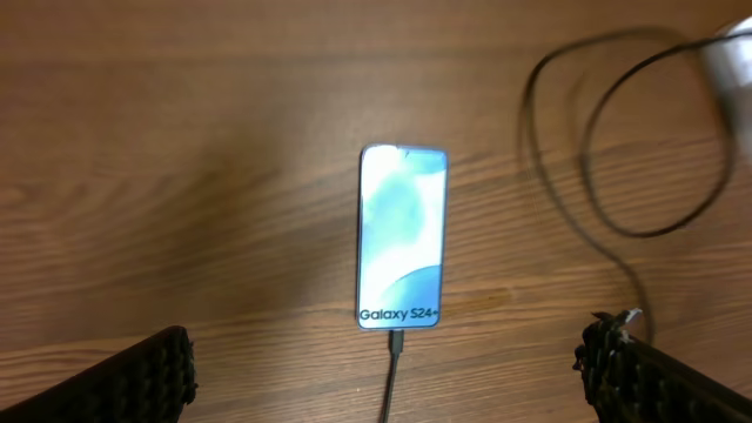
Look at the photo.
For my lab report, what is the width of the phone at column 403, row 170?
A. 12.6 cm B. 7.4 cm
B
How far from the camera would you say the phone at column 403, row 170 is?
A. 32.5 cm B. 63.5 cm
A
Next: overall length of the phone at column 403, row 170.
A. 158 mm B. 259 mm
A
